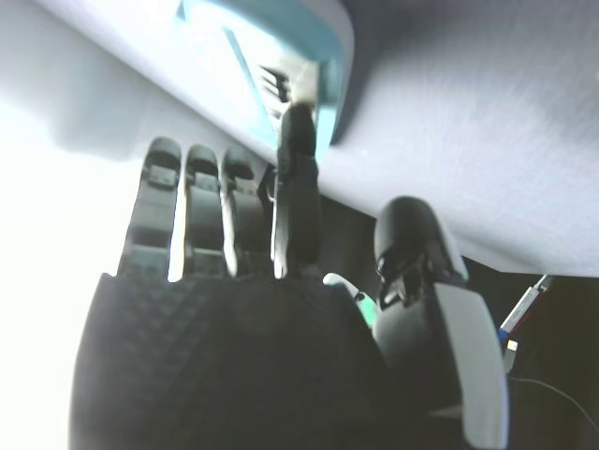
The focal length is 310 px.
The image puts the spot at (64, 187) at a depth of 41.5 centimetres.
The direct distance between the spot at (64, 187) and the spot at (15, 158) works out to 6.4 centimetres.
The spot at (100, 103) has a depth from the camera of 40.4 centimetres.
Measured point to point, the spot at (115, 87) and the spot at (33, 140) are 12.1 centimetres apart.
The depth at the spot at (58, 266) is 45.1 centimetres.
The range from the camera to the spot at (500, 42) is 9.5 centimetres.
Measured from the camera, the spot at (15, 158) is 35.8 centimetres away.
